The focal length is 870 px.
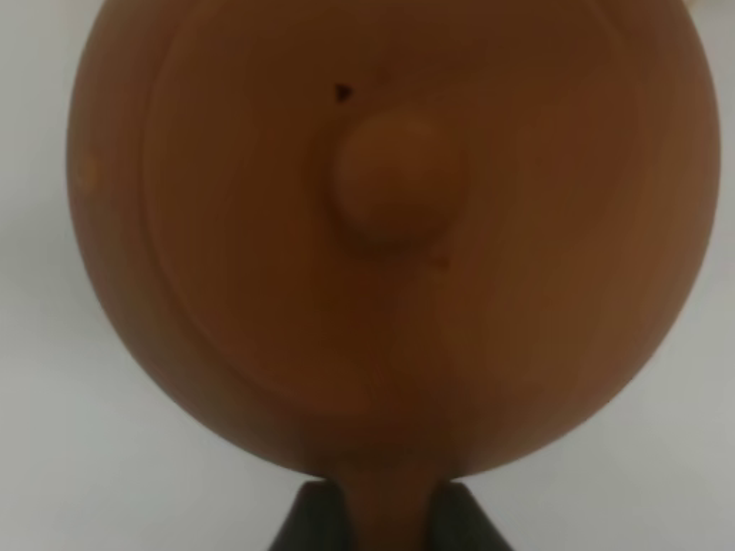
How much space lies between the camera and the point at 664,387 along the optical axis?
22.9 centimetres

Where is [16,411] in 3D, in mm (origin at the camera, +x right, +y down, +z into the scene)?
(-98, 38, 242)

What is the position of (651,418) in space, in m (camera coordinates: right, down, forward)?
(0.075, 0.038, 0.231)

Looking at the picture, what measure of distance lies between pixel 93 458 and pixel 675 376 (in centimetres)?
15.9

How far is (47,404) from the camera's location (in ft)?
0.786

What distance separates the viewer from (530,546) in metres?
0.238

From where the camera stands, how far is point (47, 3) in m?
0.217

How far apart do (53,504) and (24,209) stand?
0.084 metres

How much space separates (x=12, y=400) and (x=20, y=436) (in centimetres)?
1.1

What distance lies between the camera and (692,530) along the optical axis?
238 millimetres

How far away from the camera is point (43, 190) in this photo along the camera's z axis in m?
0.227

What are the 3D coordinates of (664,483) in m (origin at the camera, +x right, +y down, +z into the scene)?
(0.080, 0.056, 0.235)

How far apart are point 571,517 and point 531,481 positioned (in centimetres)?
1.5

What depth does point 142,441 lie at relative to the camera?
0.783 feet

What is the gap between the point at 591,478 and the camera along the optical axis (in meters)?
0.232

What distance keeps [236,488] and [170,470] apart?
2.0 cm

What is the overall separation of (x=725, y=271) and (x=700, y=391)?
33mm

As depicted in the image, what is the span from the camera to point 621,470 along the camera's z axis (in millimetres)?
233
